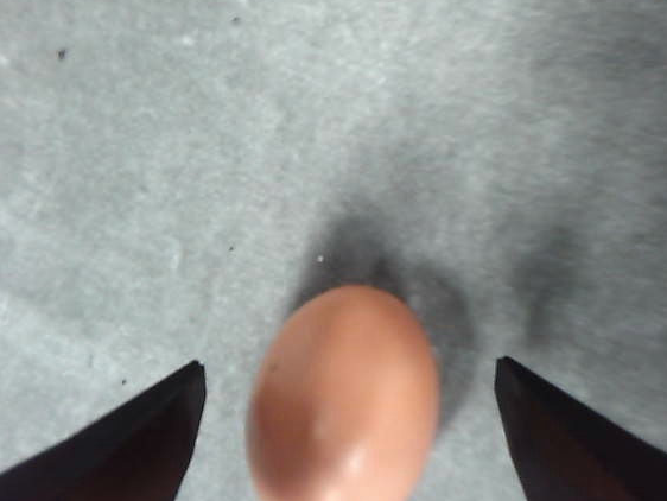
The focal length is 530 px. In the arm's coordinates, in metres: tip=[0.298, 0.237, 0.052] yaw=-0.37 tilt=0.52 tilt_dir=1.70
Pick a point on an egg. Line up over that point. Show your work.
Egg: at (343, 410)
Going straight down, the gripper lands at: (354, 376)
Offset right in the picture ≈ 0.002 m
Offset up in the picture ≈ -0.005 m
Picture right, in the arm's axes = (cos(yaw), sin(yaw)) = (cos(-0.37), sin(-0.37)) = (0.932, -0.362)
Picture up, in the arm's axes = (-sin(yaw), cos(yaw)) = (0.362, 0.932)
Move = offset right * picture right + offset up * picture up = 0.002 * (0.932, -0.362) + (-0.005) * (0.362, 0.932) = (0.000, -0.005) m
Target = tip + move = (0.298, 0.237) + (0.000, -0.005) = (0.298, 0.232) m
Length of the move = sqrt(0.000^2 + (-0.005)^2) = 0.005 m
Lined up already (within 0.02 m)? 0.005 < 0.02, so yes
